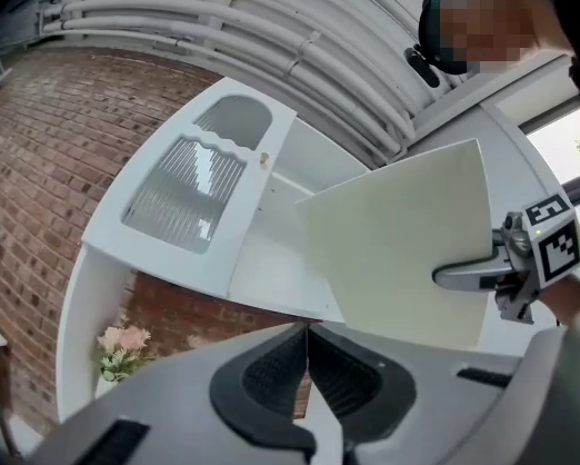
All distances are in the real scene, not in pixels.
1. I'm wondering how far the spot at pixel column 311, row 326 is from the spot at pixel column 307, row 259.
As the crow flies, the spot at pixel column 307, row 259 to the spot at pixel column 311, row 326 is 0.606 m.
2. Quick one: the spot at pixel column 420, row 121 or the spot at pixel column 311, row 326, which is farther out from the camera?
Between the spot at pixel column 311, row 326 and the spot at pixel column 420, row 121, the one lying at greater depth is the spot at pixel column 420, row 121.
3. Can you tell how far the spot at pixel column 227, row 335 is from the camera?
The camera's distance to the spot at pixel column 227, row 335 comes out to 0.526 m.
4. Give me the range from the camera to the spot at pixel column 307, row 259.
The depth at the spot at pixel column 307, row 259 is 0.698 m.
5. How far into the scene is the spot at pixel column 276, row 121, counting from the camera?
The depth at the spot at pixel column 276, row 121 is 0.502 m.
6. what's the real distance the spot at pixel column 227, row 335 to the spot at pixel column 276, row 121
distance from the spot at pixel column 227, row 335 to the spot at pixel column 276, row 121 is roughly 0.749 m
